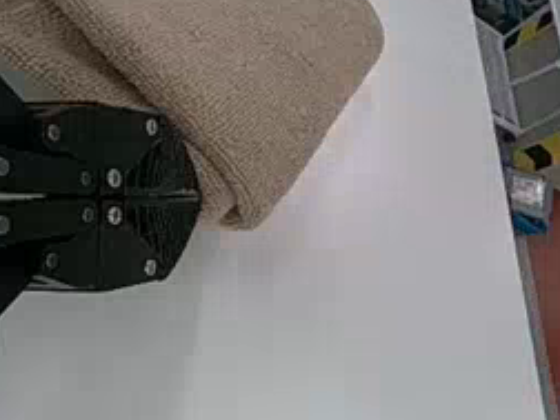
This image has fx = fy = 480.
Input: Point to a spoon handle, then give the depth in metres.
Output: No spoon handle in view, so I can't say.
